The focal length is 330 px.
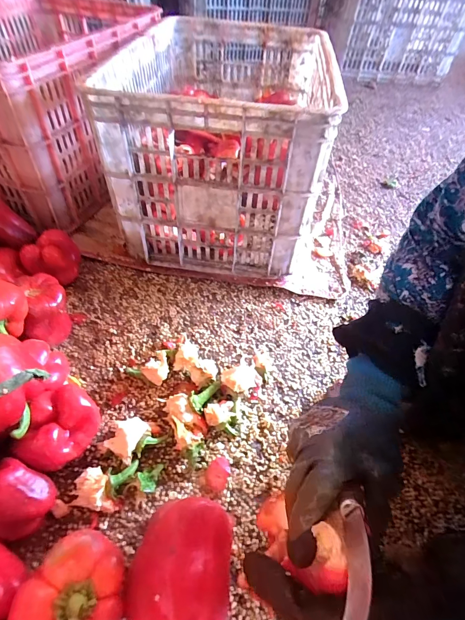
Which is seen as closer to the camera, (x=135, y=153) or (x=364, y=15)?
(x=135, y=153)

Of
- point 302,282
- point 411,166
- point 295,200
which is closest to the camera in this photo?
point 295,200

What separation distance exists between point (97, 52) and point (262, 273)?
0.485m

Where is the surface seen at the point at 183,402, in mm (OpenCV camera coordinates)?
(-66, 125, 448)

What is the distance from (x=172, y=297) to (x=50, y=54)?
0.415 meters

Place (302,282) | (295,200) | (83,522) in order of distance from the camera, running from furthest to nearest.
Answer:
(302,282) > (295,200) > (83,522)

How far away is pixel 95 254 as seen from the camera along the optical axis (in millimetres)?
655

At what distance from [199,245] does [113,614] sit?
48.9 cm

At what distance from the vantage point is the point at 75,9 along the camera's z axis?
2.720ft

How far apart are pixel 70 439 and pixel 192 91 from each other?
716 millimetres

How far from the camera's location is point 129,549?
37.1 cm

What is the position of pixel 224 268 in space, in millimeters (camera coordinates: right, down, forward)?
(-15, -78, 624)

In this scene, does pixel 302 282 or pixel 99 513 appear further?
pixel 302 282

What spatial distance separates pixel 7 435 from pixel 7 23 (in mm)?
977

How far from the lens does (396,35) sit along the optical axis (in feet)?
4.363

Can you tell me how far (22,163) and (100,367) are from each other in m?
0.369

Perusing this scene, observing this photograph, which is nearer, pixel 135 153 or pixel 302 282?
pixel 135 153

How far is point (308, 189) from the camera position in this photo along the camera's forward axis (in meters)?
0.495

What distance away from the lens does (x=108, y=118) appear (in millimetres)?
443

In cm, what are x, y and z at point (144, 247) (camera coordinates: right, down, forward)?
(-16.1, -11.4, 60.6)

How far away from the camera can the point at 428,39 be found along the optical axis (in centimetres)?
135.6

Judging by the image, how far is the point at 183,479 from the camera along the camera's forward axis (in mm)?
417

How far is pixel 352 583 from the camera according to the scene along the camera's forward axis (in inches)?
7.41
